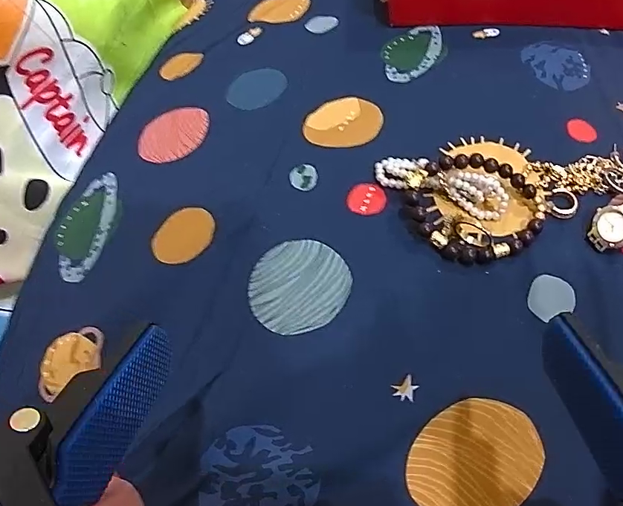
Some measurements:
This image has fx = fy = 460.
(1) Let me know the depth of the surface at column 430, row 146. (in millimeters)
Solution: 240
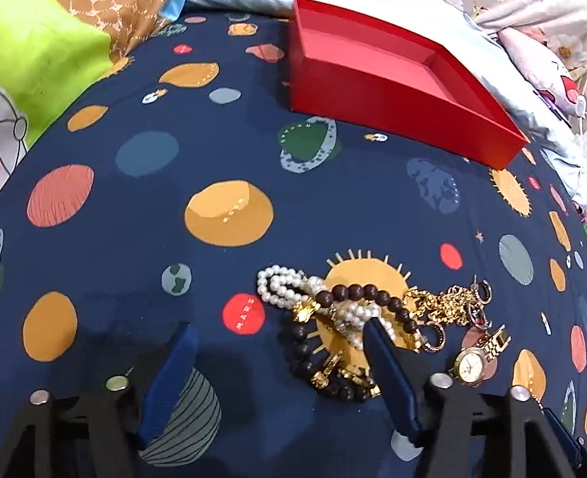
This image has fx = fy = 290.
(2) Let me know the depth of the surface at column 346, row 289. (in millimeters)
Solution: 126
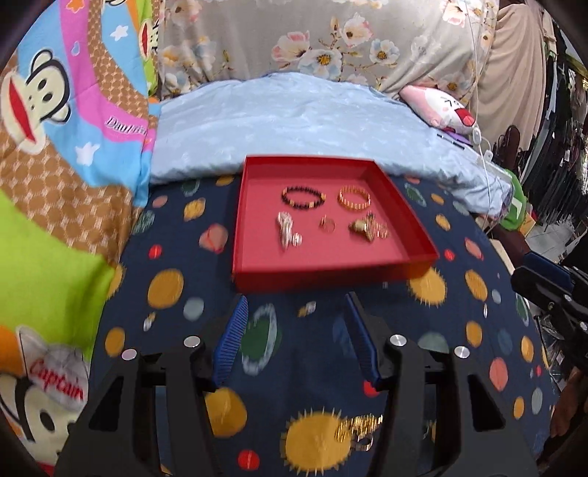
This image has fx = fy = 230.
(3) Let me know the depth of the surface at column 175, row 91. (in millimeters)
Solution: 821
